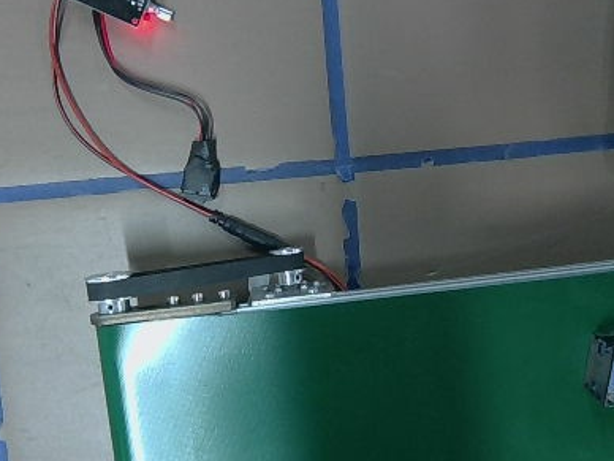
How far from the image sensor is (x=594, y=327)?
0.410 meters

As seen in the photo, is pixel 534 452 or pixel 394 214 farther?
pixel 394 214

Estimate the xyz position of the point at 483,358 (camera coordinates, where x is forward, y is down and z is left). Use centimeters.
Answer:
(40.8, 7.1, -9.8)

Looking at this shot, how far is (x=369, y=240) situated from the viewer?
1.549 ft

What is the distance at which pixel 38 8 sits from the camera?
0.452 metres

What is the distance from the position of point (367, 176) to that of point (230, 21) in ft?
0.422

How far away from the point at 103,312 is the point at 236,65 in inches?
6.83

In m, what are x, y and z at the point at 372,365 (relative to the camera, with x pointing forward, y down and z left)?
(0.405, 0.074, -0.036)

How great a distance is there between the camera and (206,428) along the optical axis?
15.85 inches

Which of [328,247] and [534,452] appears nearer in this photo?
[534,452]

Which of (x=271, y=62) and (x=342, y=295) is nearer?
(x=342, y=295)

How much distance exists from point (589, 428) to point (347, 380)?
14.0 cm

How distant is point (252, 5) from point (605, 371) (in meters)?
0.296

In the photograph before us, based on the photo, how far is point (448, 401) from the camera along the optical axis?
16.07 inches

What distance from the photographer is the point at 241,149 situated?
46.4cm

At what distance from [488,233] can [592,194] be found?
0.071 meters

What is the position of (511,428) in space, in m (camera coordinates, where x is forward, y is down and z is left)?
(0.411, 0.111, -0.115)

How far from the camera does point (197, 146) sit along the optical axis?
45.5 cm

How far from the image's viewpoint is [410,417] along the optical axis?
0.408 meters

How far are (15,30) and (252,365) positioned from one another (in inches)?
9.95

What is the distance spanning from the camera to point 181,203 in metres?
0.463
